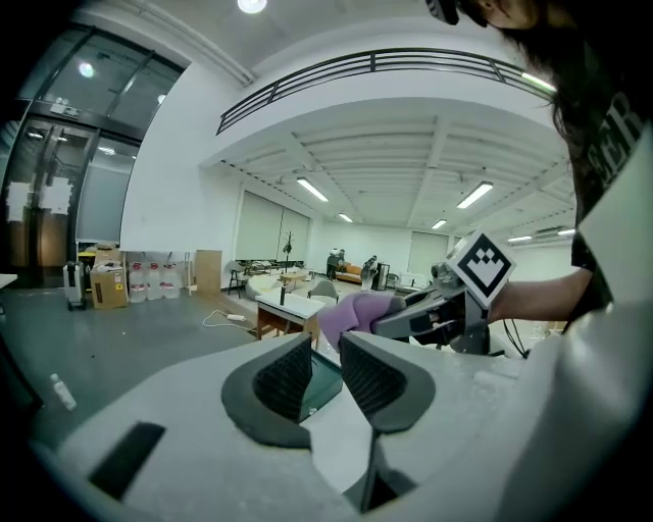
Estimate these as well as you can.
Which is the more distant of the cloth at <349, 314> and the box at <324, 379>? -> the box
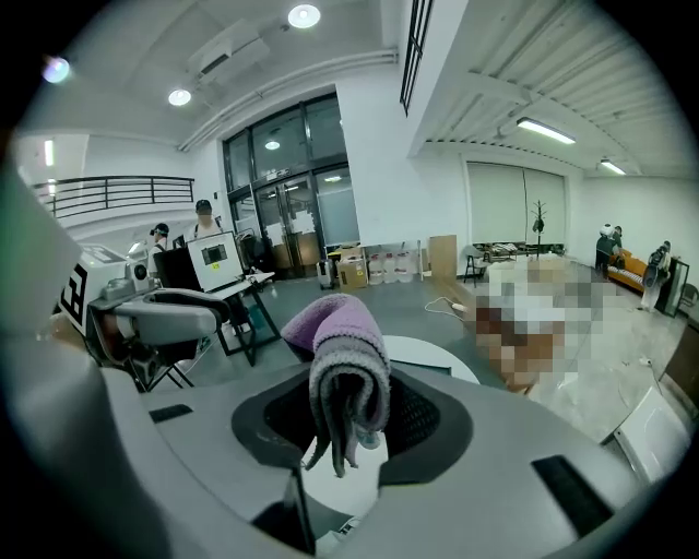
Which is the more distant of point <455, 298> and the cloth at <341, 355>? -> point <455, 298>
